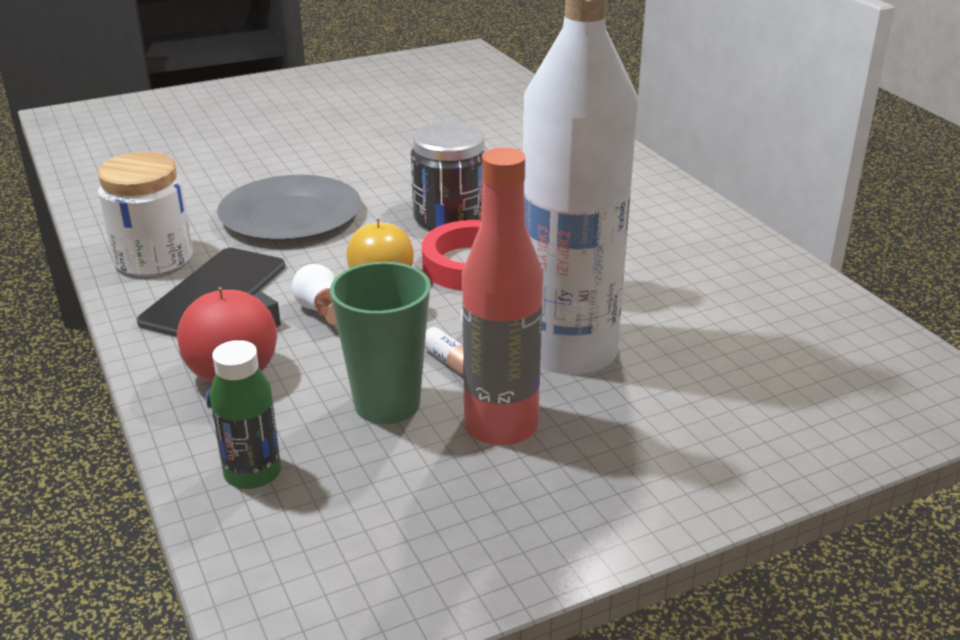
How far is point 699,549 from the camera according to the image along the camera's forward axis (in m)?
0.747

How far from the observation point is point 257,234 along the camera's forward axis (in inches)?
43.72

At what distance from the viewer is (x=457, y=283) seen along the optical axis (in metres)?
1.037

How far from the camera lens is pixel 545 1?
430.8 centimetres

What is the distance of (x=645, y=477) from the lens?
31.91 inches

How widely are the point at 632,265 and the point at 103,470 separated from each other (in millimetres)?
1202

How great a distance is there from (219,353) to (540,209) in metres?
0.272

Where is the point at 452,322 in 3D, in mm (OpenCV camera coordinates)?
(-25, 2, 993)

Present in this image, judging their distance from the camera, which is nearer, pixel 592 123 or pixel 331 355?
pixel 592 123

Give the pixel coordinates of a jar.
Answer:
(447, 173)

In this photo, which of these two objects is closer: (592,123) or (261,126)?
(592,123)

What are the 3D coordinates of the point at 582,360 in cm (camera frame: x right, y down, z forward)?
(8.7, 3.4, 91.6)

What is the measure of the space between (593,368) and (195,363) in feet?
1.089

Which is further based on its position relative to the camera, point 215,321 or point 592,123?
point 215,321

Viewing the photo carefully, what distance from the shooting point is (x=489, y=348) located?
79.6 centimetres

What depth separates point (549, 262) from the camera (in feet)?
2.857

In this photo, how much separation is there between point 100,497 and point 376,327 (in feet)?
4.012

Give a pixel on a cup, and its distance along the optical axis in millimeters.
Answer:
[383,337], 810 millimeters

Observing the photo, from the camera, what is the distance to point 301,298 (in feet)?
3.253
